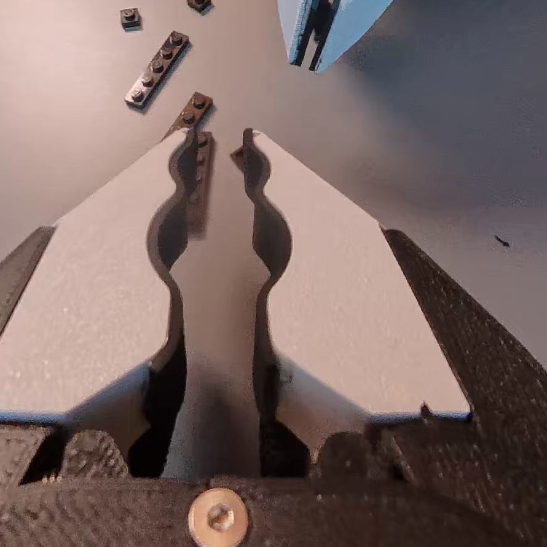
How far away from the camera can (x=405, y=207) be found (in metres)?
0.180

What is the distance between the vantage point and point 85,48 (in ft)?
0.635

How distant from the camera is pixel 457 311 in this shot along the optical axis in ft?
0.278

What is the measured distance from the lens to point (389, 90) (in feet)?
0.635

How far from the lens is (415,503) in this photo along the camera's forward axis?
5.9 cm

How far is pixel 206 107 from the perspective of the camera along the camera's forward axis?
0.184 meters

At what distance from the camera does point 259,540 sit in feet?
0.180

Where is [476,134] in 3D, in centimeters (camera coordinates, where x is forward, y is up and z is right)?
(19.0, 5.5, 7.6)

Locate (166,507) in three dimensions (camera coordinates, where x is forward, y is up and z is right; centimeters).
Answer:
(5.6, -2.3, -1.2)

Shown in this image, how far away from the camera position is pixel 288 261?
90mm

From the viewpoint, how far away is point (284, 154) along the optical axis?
11.6 centimetres

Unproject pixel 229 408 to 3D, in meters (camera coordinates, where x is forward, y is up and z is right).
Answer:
(0.159, -0.038, -0.015)
